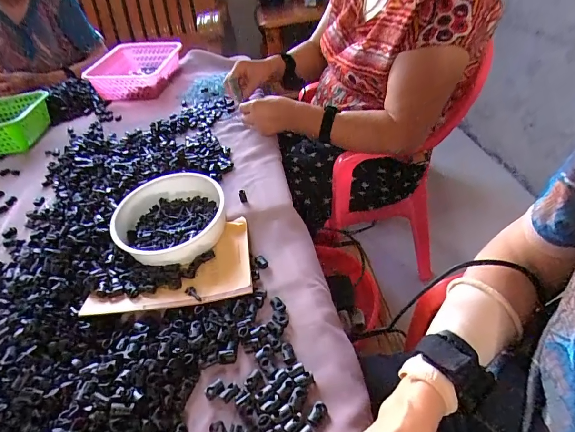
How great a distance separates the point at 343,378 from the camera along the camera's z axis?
1.179 feet

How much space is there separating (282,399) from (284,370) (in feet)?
0.10

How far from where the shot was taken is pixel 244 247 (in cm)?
50.2

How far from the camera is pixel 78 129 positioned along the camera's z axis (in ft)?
2.90

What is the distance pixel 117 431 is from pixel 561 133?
146.6 cm

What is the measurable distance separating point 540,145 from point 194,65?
1213 mm

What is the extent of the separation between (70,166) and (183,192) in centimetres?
29.4

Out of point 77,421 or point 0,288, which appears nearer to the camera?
point 77,421

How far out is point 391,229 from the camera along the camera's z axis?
4.025 ft

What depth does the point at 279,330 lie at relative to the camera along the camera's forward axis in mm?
405

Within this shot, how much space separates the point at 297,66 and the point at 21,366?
0.93 metres

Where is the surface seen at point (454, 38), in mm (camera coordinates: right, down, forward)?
(275, -291, 576)

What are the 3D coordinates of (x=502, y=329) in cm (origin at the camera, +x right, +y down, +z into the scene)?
(19.3, 10.1, 31.5)

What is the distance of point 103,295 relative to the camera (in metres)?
0.45

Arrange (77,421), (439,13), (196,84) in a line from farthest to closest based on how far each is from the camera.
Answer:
1. (196,84)
2. (439,13)
3. (77,421)

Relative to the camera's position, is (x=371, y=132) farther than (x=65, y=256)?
Yes

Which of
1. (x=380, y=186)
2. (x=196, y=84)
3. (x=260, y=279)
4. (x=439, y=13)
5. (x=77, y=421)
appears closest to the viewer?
(x=77, y=421)

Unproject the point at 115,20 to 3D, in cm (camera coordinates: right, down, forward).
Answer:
(-106.1, -120.2, 216.5)

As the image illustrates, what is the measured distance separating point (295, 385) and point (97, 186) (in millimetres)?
483

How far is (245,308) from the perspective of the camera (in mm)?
427

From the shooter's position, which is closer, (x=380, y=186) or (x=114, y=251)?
(x=114, y=251)

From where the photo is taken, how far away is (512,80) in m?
1.12

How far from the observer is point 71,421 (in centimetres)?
31.7
